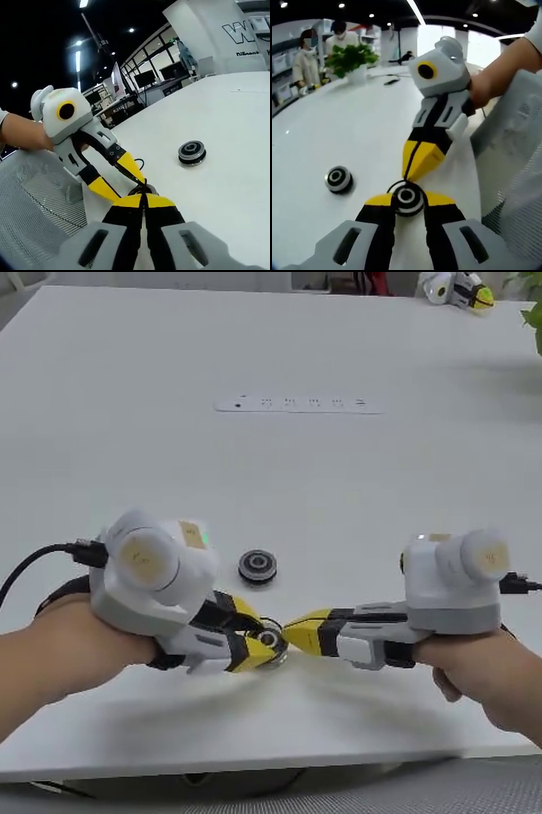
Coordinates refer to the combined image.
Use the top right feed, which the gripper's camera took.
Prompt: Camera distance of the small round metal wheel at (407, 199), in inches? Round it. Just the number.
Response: 5

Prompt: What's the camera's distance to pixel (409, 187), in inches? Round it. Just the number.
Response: 5

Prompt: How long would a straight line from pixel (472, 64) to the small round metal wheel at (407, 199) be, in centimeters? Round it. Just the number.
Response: 548

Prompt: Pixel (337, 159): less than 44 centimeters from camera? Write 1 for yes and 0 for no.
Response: 1

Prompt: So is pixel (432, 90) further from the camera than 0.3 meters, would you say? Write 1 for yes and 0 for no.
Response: 0

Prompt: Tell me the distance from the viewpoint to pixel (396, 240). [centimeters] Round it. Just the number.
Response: 9

